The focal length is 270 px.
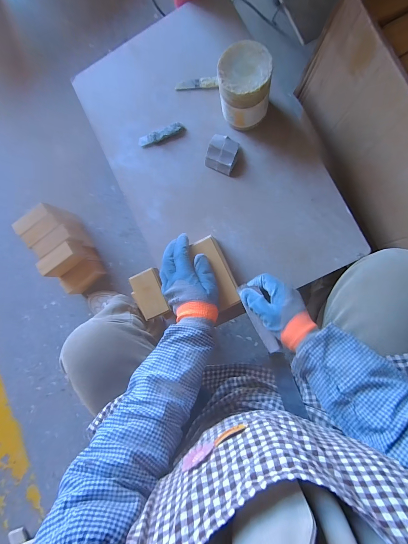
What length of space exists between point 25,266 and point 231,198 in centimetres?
86.2

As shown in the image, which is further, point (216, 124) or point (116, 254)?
point (116, 254)

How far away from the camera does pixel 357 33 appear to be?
38.1cm

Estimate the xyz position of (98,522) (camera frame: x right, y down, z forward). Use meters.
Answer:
(-0.097, 0.229, 0.247)

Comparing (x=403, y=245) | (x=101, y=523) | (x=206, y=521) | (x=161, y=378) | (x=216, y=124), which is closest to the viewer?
(x=206, y=521)

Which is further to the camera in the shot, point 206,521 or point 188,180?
point 188,180

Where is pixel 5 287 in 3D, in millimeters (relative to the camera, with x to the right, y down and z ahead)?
(-729, 58, 991)

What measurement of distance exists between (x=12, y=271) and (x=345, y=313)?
1.084 m

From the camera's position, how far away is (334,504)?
0.198 metres

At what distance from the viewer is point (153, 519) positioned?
0.232 meters

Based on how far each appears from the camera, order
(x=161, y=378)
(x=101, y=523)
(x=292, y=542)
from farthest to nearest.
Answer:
1. (x=161, y=378)
2. (x=101, y=523)
3. (x=292, y=542)

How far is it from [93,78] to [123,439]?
2.122 feet

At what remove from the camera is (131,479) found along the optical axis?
0.293 metres

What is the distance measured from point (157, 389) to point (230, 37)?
63.9 cm

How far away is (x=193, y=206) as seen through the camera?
525mm

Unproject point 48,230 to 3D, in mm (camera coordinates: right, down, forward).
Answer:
(-469, -125, 815)

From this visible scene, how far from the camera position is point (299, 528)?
0.586 feet

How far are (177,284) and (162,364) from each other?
0.125m

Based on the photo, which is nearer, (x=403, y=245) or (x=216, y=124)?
(x=403, y=245)

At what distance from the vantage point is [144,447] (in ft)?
1.038

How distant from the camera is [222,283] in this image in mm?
458

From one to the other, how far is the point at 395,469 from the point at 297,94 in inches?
24.48

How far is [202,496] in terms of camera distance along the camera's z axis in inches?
8.65
